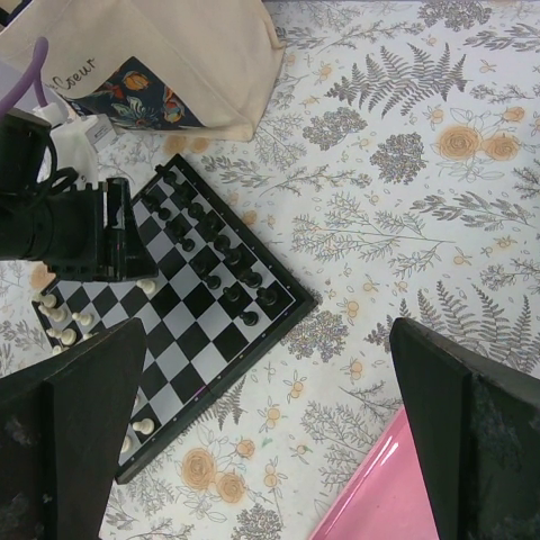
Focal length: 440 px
Seen from the wrist camera, if a straight sideways move brings the gripper against the cream-white pawn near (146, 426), which side of the cream-white pawn, right or left, stays untouched?
Left
If something struck the cream-white pawn on its right as seen in the photo, would the cream-white pawn move toward the edge or the middle of the frame?
The edge
